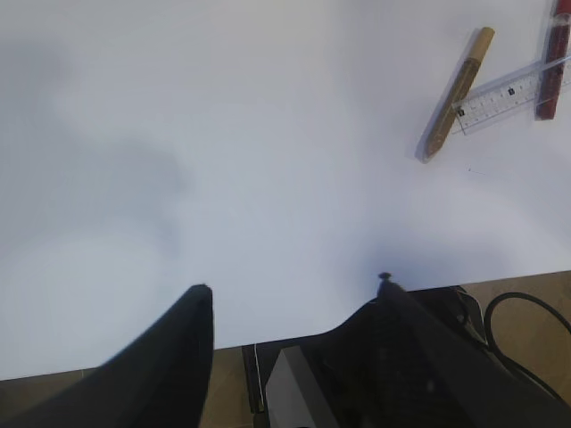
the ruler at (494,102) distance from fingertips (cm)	35
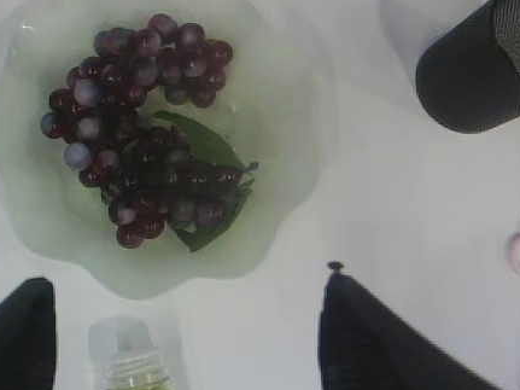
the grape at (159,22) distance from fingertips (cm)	29
